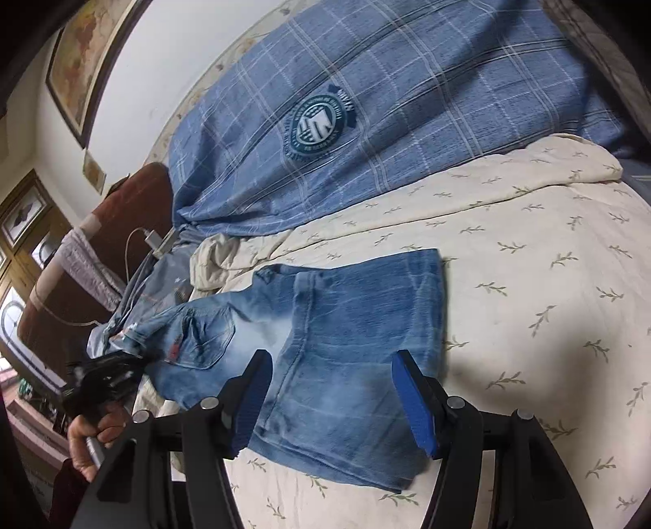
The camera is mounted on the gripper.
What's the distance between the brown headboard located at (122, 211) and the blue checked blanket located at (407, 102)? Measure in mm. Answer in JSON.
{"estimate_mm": 1063}
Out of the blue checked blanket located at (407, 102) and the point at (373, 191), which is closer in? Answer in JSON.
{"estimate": "blue checked blanket located at (407, 102)"}
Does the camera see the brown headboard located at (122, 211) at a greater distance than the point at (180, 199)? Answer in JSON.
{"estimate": true}
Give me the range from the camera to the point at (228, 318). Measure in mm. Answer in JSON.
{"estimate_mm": 331}
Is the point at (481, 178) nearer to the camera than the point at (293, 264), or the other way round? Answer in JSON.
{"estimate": "point at (481, 178)"}
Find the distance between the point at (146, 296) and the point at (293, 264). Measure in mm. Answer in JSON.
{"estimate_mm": 427}
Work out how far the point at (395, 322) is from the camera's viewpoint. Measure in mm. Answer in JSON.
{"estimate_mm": 187}
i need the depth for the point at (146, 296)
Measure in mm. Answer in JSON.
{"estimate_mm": 511}
